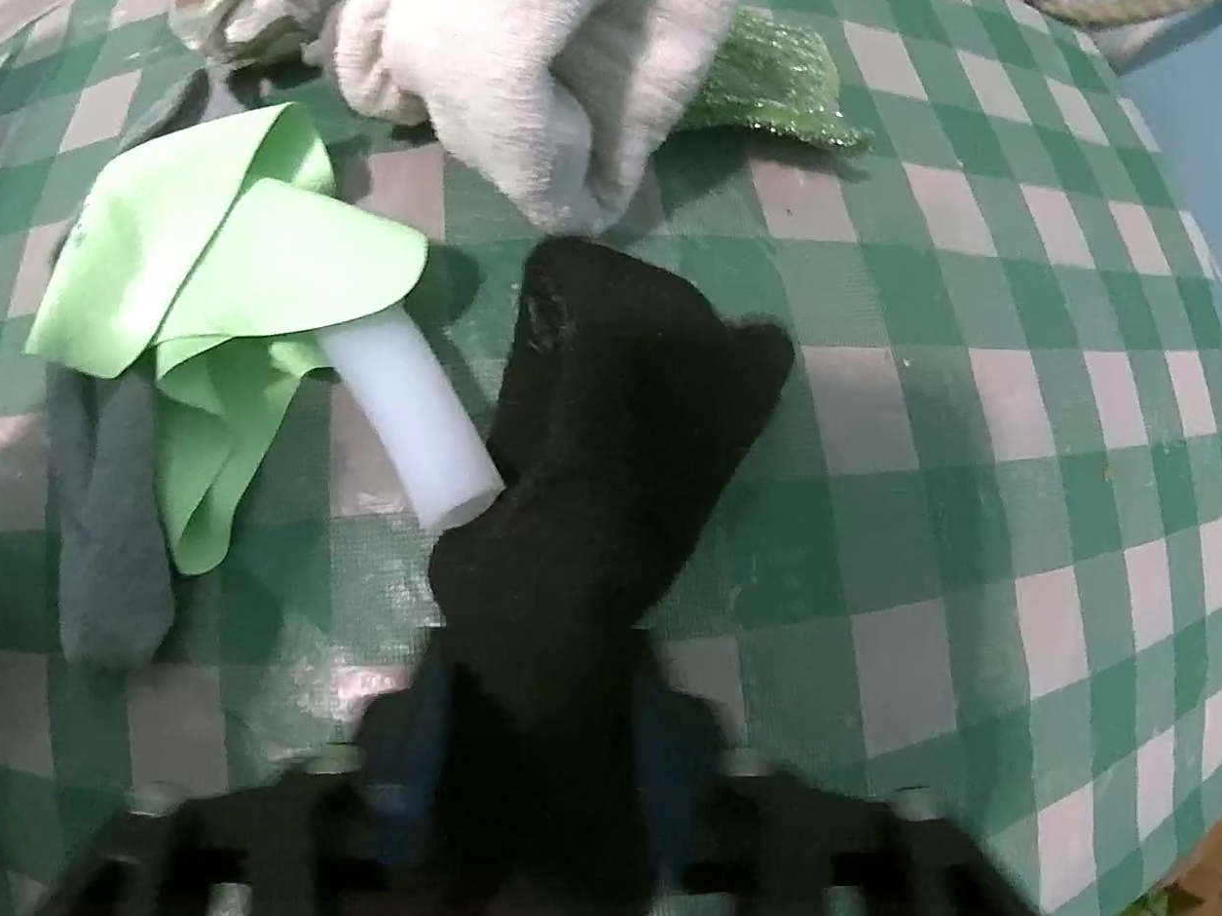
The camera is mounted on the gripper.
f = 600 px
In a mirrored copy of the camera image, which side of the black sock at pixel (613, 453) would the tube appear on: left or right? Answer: right
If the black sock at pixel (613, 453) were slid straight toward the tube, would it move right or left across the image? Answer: left
